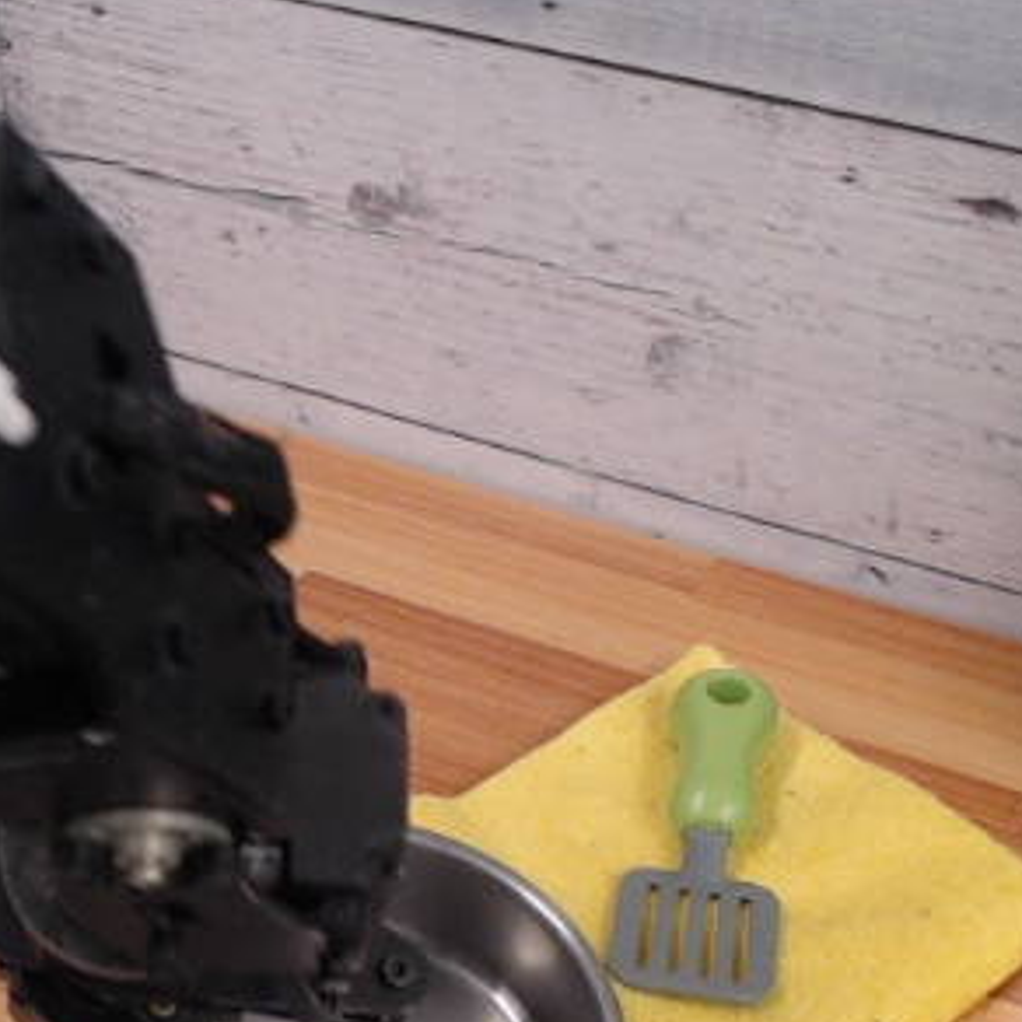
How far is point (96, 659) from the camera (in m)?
0.208
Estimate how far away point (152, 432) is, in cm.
22.3
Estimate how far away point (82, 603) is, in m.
0.205
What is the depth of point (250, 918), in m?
0.272
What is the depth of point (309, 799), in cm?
28.6
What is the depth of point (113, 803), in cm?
23.7
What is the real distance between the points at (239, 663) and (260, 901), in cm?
4.1
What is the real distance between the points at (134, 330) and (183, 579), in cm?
2.7
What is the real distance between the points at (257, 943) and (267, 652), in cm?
5.6
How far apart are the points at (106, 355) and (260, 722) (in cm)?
4.4
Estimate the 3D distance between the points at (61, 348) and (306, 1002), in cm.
17.3
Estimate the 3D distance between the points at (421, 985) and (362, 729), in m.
0.083
